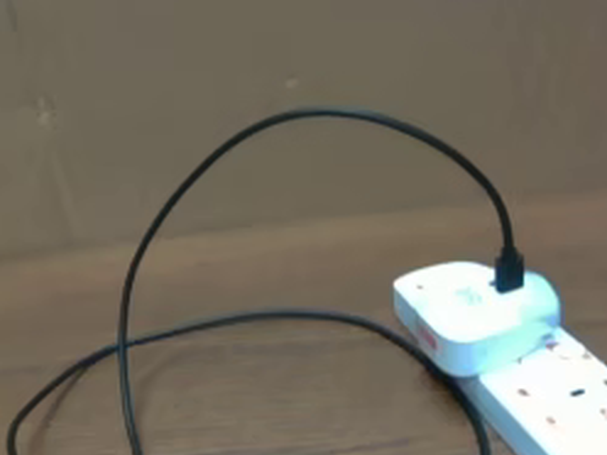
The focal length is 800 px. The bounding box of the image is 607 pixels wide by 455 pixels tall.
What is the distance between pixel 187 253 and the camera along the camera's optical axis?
0.622 metres

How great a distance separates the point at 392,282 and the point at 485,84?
6.50 inches

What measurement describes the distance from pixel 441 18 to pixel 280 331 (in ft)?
0.813

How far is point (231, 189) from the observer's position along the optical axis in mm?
635

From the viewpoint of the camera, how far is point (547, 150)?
63.8 centimetres

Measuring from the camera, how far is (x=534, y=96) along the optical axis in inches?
24.31

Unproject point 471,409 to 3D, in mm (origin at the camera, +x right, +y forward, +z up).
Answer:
(87, 439, -98)

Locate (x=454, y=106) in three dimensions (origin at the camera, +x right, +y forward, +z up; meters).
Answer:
(0.107, 0.617, 0.088)

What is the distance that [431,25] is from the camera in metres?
0.587

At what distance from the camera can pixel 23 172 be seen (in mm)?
614

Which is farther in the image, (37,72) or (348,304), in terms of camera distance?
(37,72)

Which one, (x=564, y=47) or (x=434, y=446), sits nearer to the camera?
(x=434, y=446)

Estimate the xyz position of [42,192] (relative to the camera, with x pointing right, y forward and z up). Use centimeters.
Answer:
(-21.2, 62.4, 2.9)

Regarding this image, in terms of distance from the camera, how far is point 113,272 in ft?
1.998

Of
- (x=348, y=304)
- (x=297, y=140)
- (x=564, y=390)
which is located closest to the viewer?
(x=564, y=390)

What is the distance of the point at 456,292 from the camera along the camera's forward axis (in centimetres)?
44.5

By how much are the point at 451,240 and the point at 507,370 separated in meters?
0.182

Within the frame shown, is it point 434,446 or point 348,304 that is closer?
point 434,446

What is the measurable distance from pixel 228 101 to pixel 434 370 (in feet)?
0.834

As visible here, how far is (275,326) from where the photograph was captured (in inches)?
20.79

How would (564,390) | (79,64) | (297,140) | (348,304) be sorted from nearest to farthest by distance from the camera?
(564,390), (348,304), (79,64), (297,140)

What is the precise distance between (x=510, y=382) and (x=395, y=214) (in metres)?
0.240

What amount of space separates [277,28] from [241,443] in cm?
30.0
